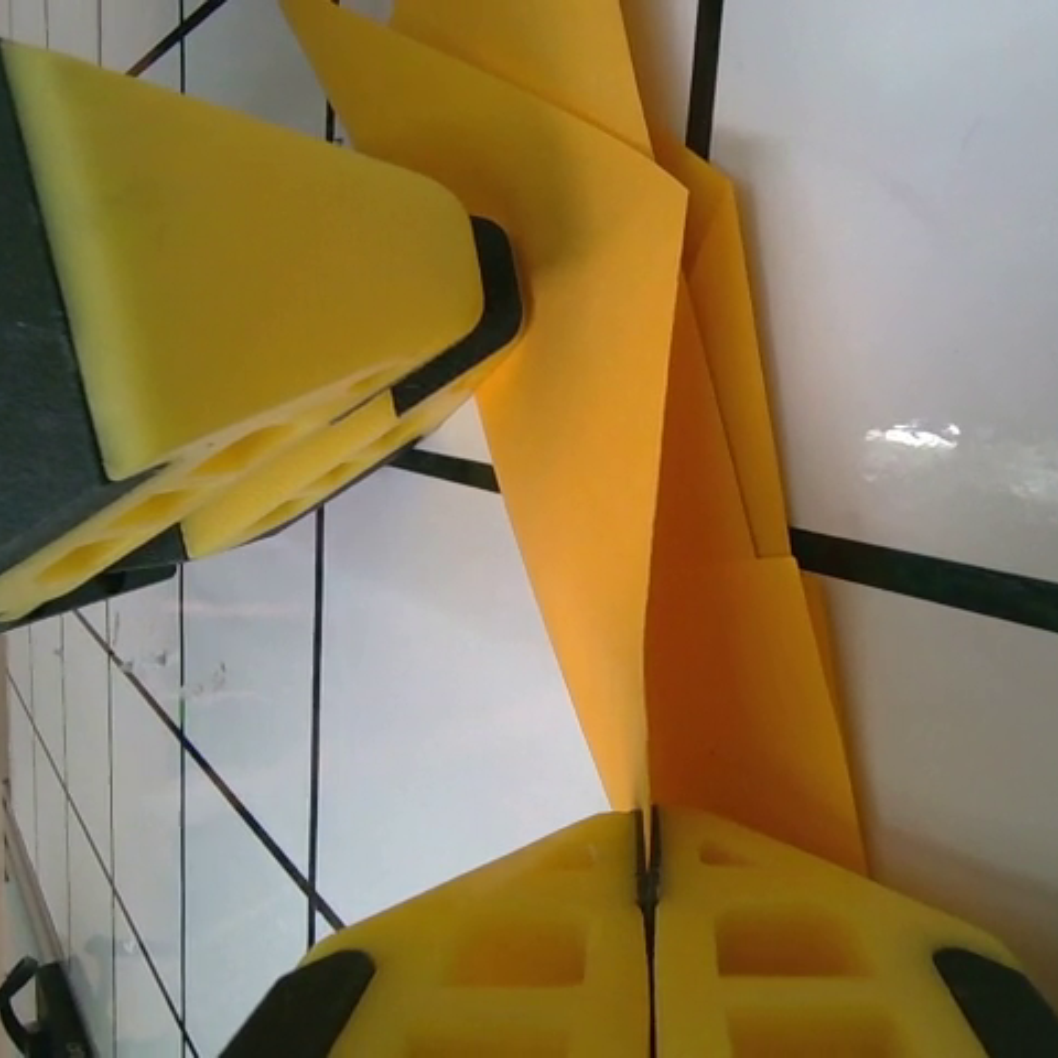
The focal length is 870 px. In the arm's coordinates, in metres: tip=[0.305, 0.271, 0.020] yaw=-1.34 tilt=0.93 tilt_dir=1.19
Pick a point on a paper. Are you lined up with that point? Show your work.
Paper: at (613, 441)
Spot straight below the gripper: (714, 838)
Gap right in the image ≈ -0.006 m
Gap up in the image ≈ 0.046 m
Image right, in the arm's axes = (cos(yaw), sin(yaw)) = (cos(-1.34), sin(-1.34)) = (0.229, -0.973)
Image up, in the arm's axes = (-sin(yaw), cos(yaw)) = (0.973, 0.229)
Move = gap right * image right + gap up * image up = -0.006 * (0.229, -0.973) + 0.046 * (0.973, 0.229) = (0.043, 0.016) m
Target = tip + move = (0.305, 0.271) + (0.043, 0.016) = (0.348, 0.287) m
Length of the move = sqrt(0.043^2 + 0.016^2) = 0.046 m
Lined up (within 0.02 m)? 0.046 >= 0.02, so no
